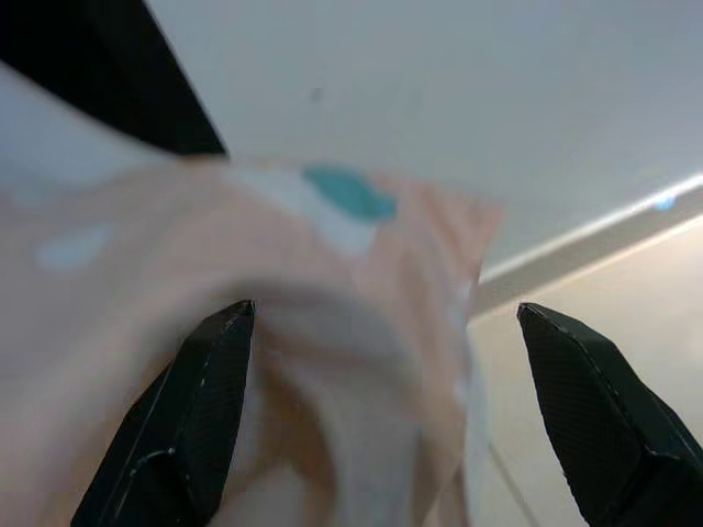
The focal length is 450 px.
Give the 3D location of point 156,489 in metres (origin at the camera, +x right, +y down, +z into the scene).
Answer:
(-0.032, 0.038, 0.072)

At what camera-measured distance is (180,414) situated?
0.070m

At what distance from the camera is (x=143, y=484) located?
66 mm

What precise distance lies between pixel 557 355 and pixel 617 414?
2.1 centimetres

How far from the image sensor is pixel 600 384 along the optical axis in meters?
0.078

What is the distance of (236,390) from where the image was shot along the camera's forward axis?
0.085 m

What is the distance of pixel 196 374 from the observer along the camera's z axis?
0.250ft

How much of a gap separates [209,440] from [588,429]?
2.70 inches

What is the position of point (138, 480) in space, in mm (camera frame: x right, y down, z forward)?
(-31, 33, 65)

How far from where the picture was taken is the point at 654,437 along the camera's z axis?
68mm

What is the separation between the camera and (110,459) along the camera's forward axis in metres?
0.068

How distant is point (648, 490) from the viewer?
0.226ft

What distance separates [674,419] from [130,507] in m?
0.087

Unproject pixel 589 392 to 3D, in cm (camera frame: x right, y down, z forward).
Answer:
(4.3, 2.5, 8.1)

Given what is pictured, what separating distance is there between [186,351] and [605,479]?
79 mm

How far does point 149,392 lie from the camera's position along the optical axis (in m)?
0.076

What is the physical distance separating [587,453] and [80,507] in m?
0.085
